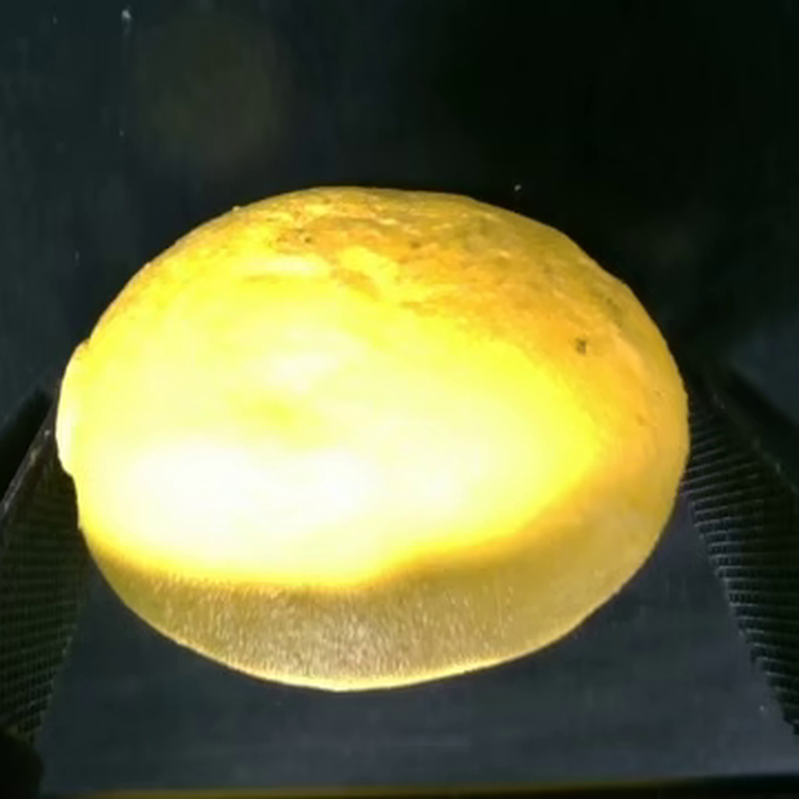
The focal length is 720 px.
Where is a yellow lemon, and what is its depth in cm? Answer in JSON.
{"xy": [373, 409], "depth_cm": 7.1}
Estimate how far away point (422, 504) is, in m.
0.073
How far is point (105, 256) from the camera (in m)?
0.105
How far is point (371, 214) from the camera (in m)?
0.079
